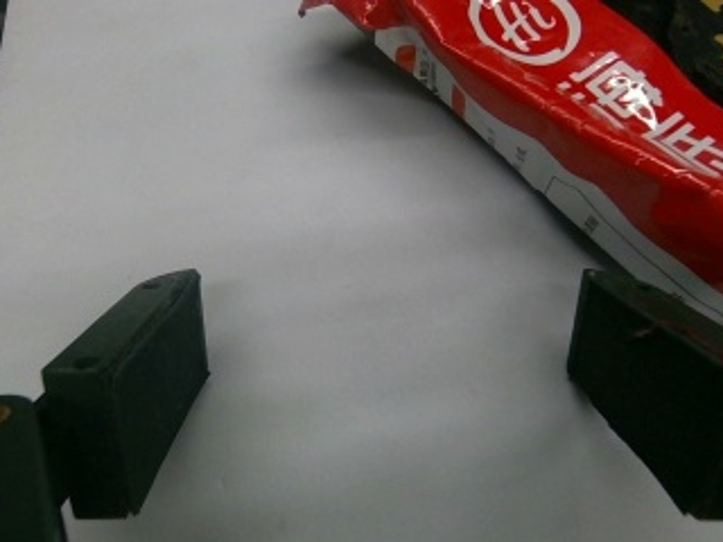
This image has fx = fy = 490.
<question>Compute the depth of the point at x=572, y=66 in camera coordinates. Report lengths in cm.</question>
<answer>11.3 centimeters</answer>
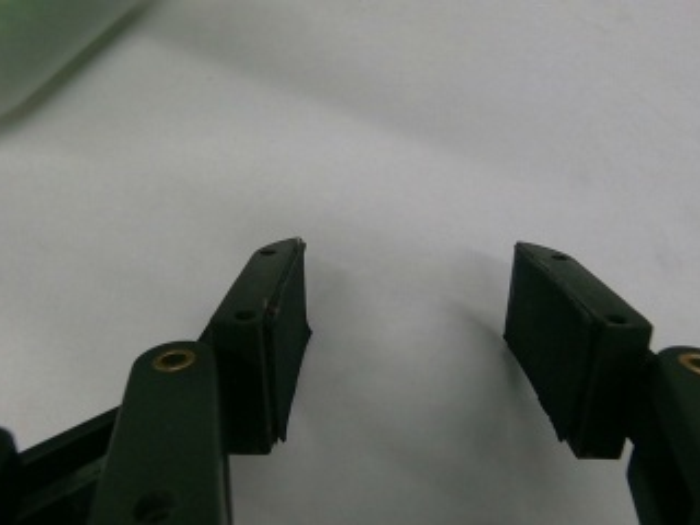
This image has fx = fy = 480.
<question>Compute the depth of the point at x=123, y=136 in camera coordinates. Report lengths in cm.</question>
<answer>13.4 centimeters</answer>
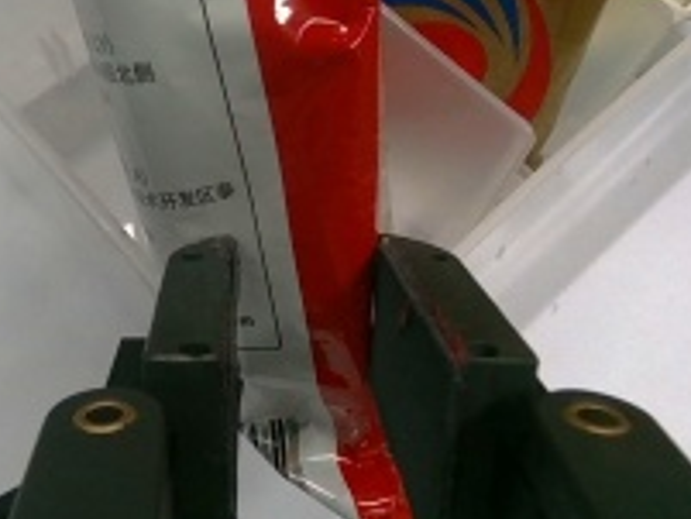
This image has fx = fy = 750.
<question>Compute the depth of the point at x=414, y=36 in camera coordinates. Report lengths in cm.</question>
<answer>18.4 centimeters</answer>
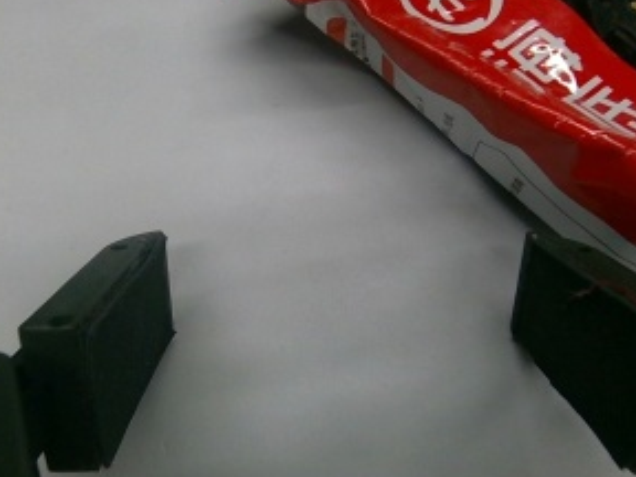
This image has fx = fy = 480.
<question>Compute the depth of the point at x=173, y=440 in camera coordinates. Report lengths in cm.</question>
<answer>9.7 centimeters</answer>
